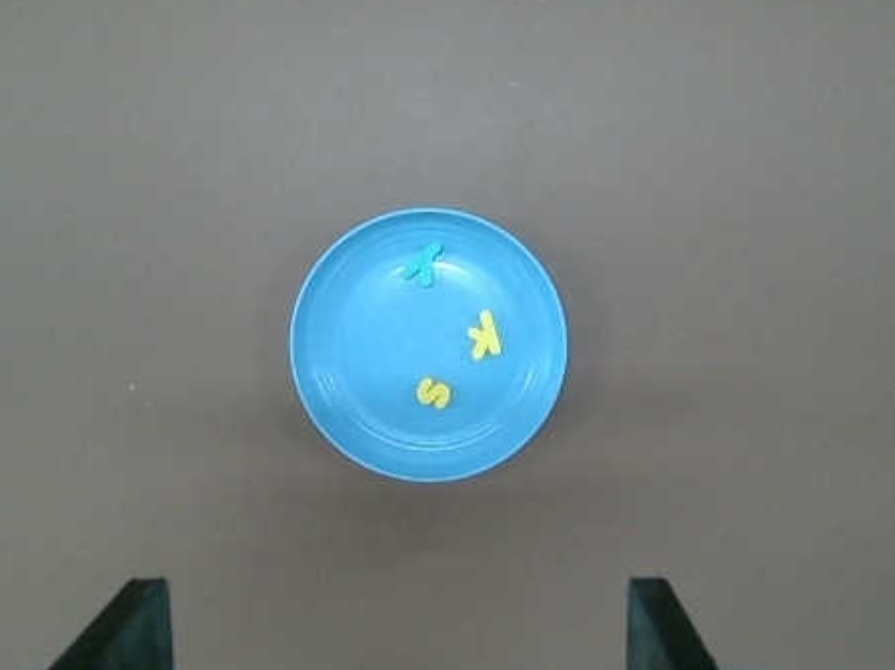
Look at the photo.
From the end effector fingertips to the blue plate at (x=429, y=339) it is 0.409 metres.
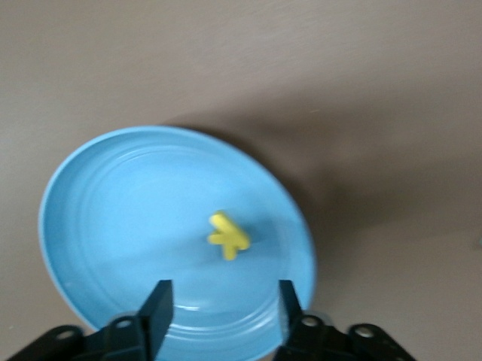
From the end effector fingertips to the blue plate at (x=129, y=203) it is 0.099 metres.
